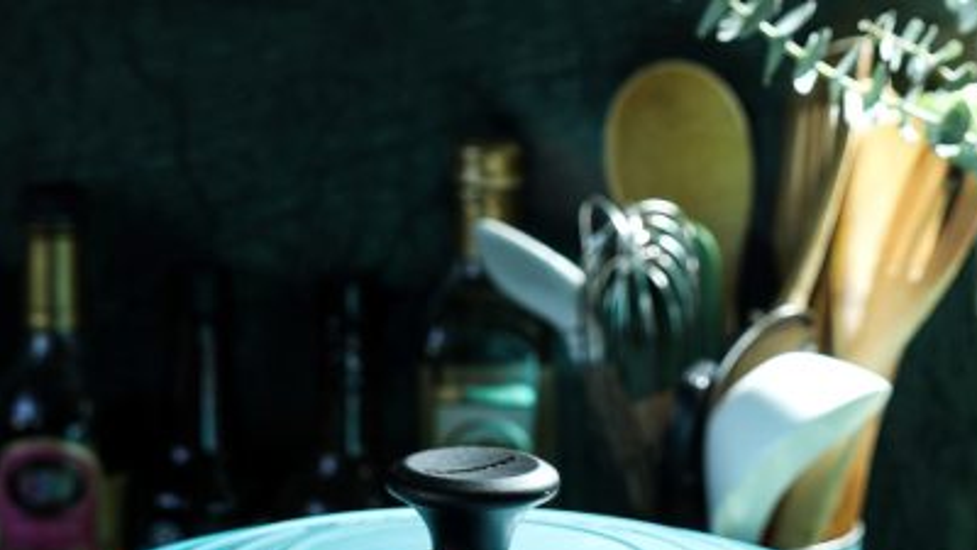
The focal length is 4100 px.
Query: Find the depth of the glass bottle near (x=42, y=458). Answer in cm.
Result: The glass bottle near (x=42, y=458) sits about 182.5 cm away.
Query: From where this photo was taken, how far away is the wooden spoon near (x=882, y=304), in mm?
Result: Around 1789 mm.
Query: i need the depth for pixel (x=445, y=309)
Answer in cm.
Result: Looks like 183.9 cm.
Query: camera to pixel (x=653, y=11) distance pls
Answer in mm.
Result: I'd estimate 1856 mm.
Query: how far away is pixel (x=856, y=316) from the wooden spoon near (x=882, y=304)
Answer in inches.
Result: ~0.5 in
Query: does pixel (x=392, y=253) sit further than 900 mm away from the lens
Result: Yep
